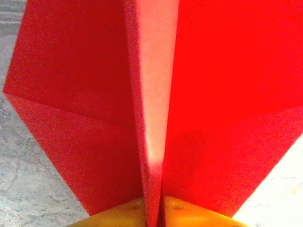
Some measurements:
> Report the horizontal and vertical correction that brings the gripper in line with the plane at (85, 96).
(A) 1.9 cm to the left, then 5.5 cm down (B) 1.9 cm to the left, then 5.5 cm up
B
